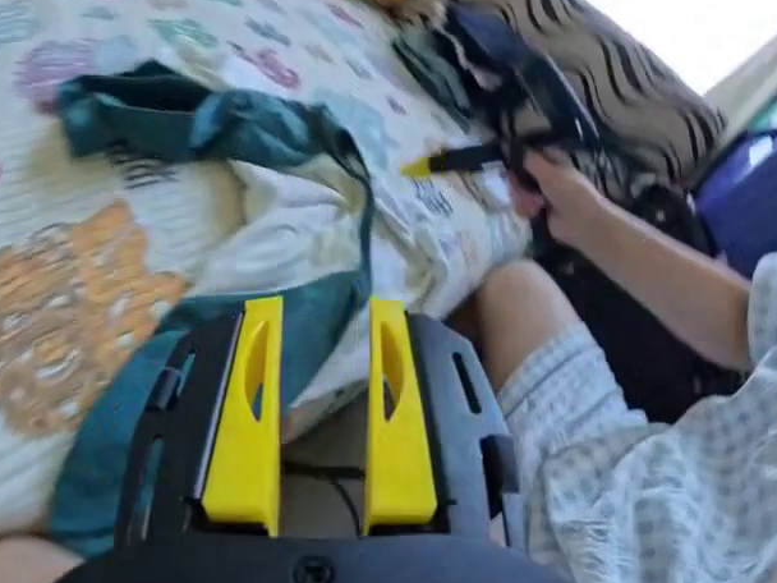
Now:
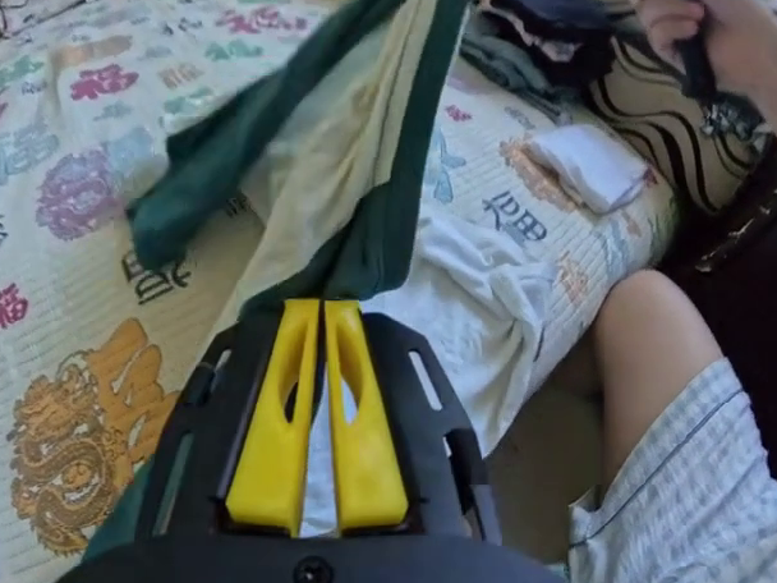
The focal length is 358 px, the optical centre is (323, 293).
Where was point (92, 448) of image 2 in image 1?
[69, 321]
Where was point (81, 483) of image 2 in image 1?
[56, 358]
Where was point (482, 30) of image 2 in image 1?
[427, 45]
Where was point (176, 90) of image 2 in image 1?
[162, 12]
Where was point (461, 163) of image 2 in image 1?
[396, 144]
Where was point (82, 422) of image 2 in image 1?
[58, 294]
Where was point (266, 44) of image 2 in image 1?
out of view
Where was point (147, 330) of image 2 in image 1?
[134, 213]
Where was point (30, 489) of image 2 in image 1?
out of view
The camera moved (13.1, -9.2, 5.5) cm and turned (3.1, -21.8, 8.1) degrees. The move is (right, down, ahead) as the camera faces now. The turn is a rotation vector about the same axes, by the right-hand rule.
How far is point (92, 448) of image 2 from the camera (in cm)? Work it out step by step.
Match in image 1: (69, 321)
Lens distortion: too large to triangulate
Estimated depth: about 31.0 cm
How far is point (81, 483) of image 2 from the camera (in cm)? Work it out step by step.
Match in image 1: (56, 358)
Lens distortion: too large to triangulate
Estimated depth: about 28.6 cm
